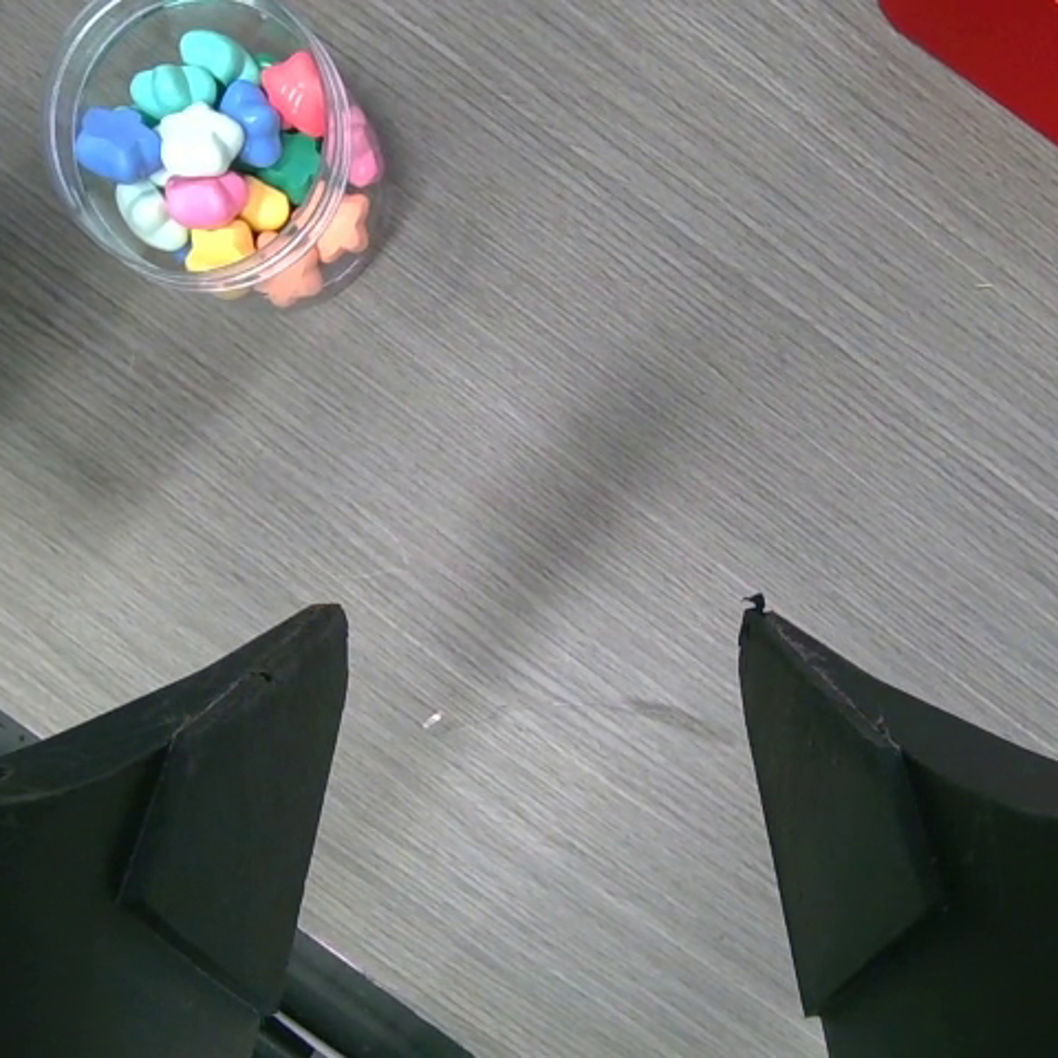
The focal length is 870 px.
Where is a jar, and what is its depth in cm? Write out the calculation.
Pixel: (91, 60)
Edge pixels: (47, 154), (380, 154)
Span in pixels = 380 − 47 = 333 px
Physical span ≈ 9.3 cm
Distance = focal length × physical span ÷ span in pixels = 870 × 9.3 ÷ 333 = 24.3 cm
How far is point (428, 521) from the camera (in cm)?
30.1
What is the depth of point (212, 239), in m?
0.26
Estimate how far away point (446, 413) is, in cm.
29.7
